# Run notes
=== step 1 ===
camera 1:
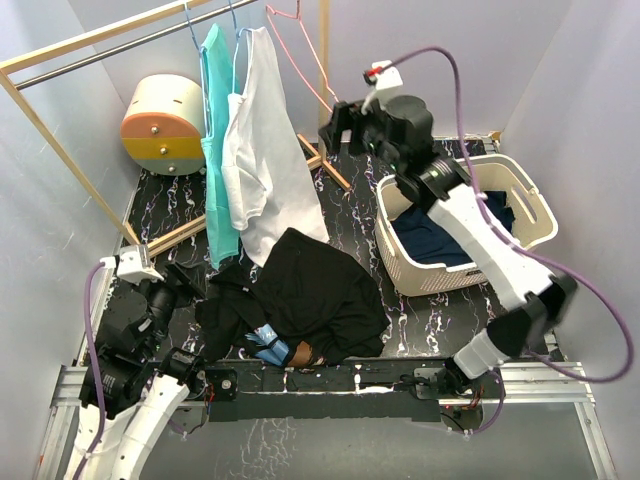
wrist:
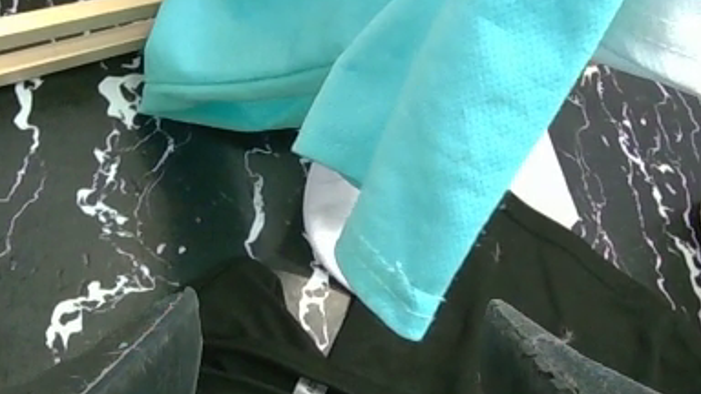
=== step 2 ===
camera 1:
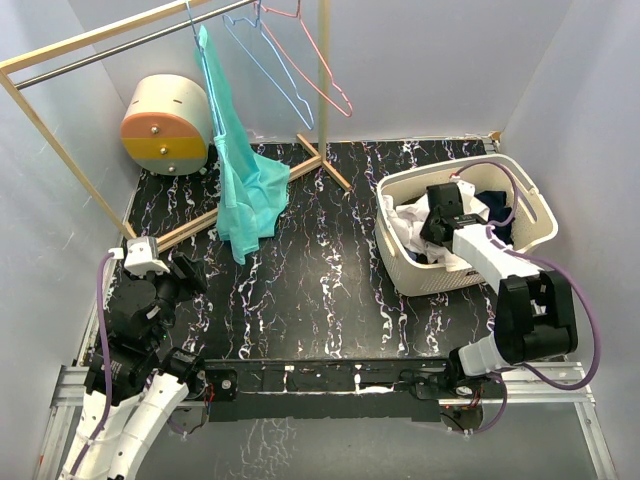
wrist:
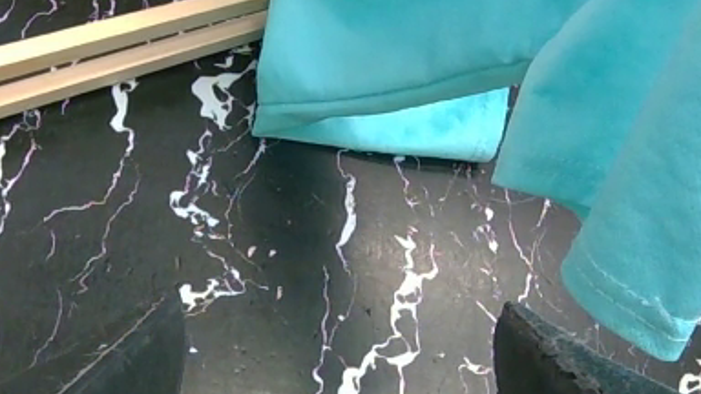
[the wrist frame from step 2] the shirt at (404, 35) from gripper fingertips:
230 millimetres
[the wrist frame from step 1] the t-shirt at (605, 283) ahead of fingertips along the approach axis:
216 millimetres
